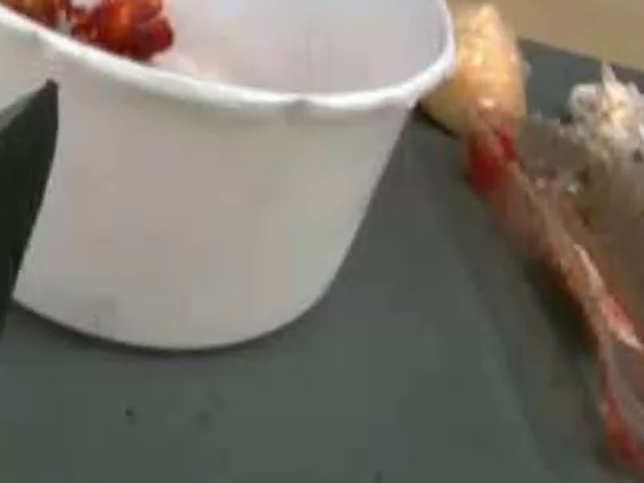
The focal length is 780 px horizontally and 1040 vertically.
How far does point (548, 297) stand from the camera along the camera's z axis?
0.387 m

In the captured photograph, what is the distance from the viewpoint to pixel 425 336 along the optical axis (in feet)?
1.113

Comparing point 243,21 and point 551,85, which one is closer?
point 243,21

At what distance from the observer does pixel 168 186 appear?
0.240 metres

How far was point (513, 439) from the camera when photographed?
31.4 centimetres

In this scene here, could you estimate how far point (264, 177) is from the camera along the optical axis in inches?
9.73

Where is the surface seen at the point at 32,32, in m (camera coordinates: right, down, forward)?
(-0.082, -0.044, 0.211)

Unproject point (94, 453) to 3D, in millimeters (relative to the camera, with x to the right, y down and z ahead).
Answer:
(-73, 50, 250)

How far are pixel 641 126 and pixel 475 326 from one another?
0.239 m

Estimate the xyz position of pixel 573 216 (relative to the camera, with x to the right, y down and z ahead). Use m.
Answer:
(0.142, -0.011, 0.443)

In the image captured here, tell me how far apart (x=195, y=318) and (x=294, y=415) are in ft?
0.147

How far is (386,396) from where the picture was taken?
0.308 m

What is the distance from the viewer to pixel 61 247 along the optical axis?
25.5cm

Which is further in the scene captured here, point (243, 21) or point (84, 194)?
point (243, 21)

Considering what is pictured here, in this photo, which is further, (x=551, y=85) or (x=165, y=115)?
(x=551, y=85)

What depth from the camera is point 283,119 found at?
9.23 inches

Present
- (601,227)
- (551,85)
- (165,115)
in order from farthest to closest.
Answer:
(551,85), (601,227), (165,115)

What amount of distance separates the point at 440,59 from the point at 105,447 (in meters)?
0.154

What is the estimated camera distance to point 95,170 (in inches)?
9.30

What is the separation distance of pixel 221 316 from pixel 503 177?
0.640 ft

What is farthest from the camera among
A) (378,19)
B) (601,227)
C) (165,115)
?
(601,227)

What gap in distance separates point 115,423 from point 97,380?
16mm

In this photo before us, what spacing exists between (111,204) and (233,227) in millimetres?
40
